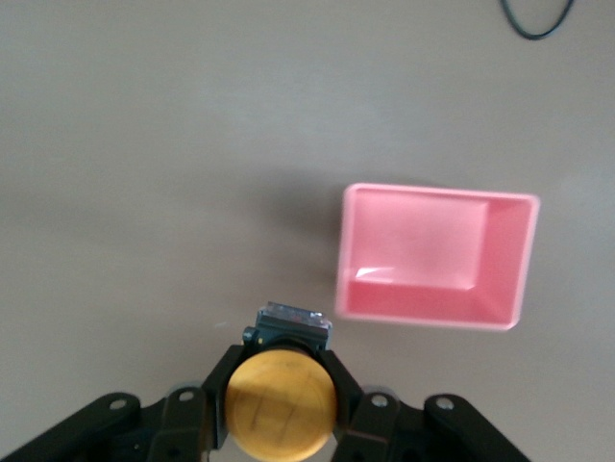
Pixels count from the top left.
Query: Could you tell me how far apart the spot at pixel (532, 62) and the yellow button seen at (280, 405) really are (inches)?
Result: 13.9 inches.
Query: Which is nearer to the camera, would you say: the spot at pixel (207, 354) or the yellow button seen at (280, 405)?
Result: The yellow button seen at (280, 405).
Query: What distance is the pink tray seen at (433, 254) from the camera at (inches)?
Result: 14.0 inches.
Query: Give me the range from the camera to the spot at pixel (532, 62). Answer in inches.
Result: 12.7 inches.
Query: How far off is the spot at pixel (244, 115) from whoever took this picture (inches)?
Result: 13.5 inches.
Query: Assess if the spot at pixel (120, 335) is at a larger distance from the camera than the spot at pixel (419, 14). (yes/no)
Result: Yes.
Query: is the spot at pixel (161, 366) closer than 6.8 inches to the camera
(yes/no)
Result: No.
